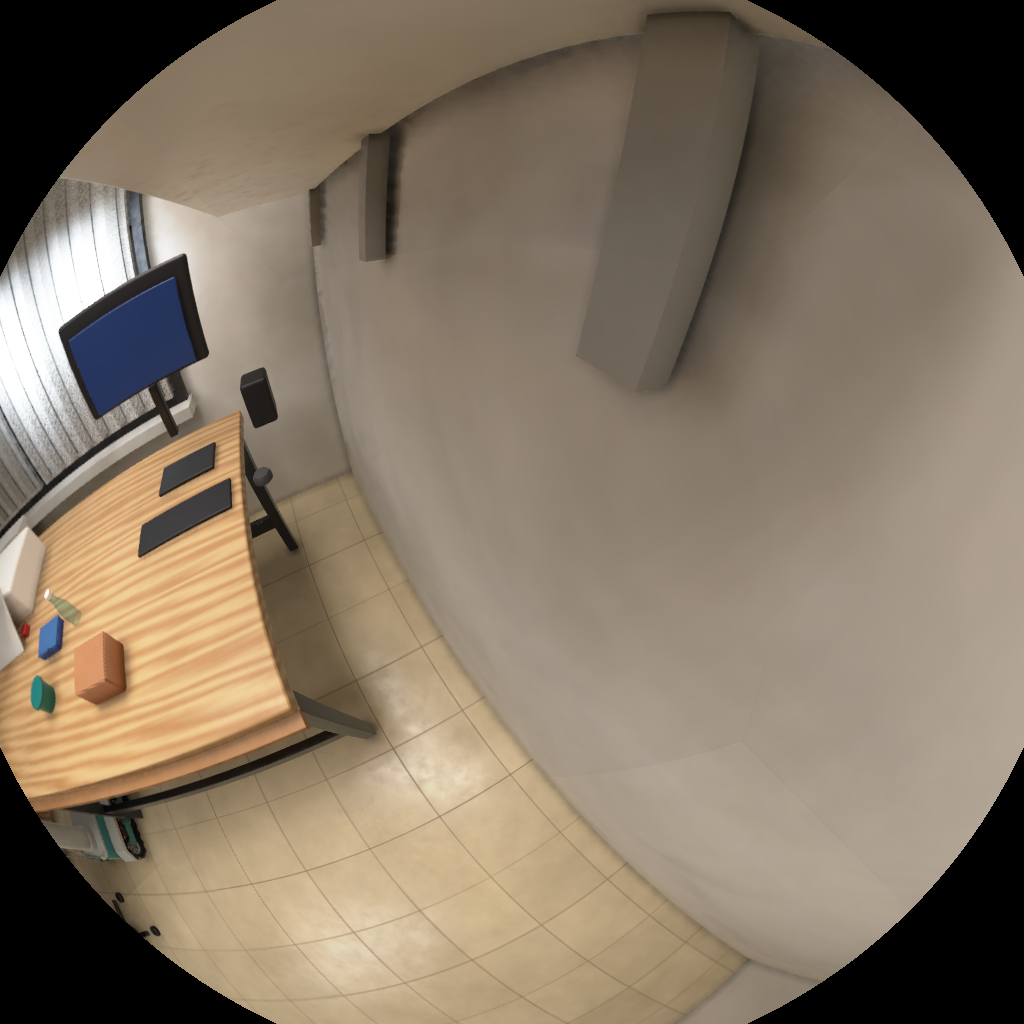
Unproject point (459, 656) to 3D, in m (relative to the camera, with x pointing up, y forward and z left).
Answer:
(-0.535, 1.171, 0.195)

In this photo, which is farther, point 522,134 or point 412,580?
point 412,580

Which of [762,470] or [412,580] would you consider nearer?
[762,470]

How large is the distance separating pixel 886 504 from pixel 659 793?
1.620 feet

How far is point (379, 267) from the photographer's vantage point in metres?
0.423

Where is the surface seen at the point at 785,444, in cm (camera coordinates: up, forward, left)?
(3.2, 12.2, -13.0)

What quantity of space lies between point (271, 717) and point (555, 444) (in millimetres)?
602

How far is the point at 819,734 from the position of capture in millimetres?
129

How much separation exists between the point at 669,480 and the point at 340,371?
1.200m

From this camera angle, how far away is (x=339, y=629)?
1218 millimetres

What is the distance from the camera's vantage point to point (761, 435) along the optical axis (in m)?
0.132

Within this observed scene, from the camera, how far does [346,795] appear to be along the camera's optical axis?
2.618 ft

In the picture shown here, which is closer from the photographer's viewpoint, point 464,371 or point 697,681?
point 697,681

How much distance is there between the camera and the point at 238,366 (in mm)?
1001

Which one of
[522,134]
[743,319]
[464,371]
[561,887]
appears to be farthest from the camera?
[561,887]

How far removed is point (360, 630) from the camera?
1233 mm

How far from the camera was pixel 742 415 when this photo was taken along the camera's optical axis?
0.448ft

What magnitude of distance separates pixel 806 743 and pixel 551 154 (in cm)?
44.8

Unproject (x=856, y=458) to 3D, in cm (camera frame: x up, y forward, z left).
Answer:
(2.3, 9.2, -15.1)

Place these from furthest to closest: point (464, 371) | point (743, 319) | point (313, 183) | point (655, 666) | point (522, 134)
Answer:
point (313, 183) → point (464, 371) → point (655, 666) → point (522, 134) → point (743, 319)

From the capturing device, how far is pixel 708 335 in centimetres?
13.3

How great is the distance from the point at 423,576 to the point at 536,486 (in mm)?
831

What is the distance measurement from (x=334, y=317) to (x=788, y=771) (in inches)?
52.75
